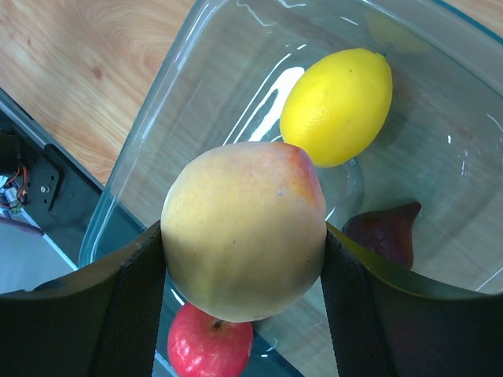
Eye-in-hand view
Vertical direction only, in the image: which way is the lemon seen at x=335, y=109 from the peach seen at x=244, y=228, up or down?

up

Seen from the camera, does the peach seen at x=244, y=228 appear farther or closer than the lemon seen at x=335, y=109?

closer

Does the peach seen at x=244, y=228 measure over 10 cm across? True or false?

False.

